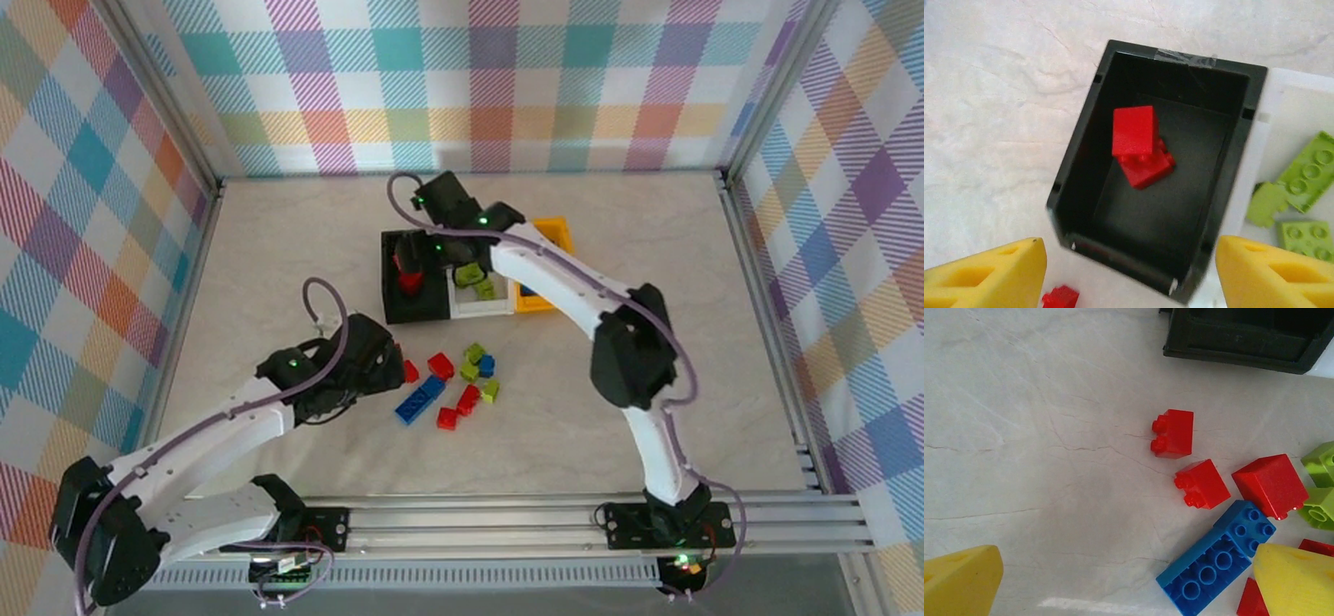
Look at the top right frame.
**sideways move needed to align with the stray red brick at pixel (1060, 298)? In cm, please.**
Probably 6.2 cm to the left.

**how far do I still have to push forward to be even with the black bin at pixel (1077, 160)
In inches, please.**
4.2 in along the approach axis.

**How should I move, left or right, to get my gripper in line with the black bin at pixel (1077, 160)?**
Left, judging by the image.

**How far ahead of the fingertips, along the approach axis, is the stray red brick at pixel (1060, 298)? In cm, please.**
Roughly 8.0 cm.

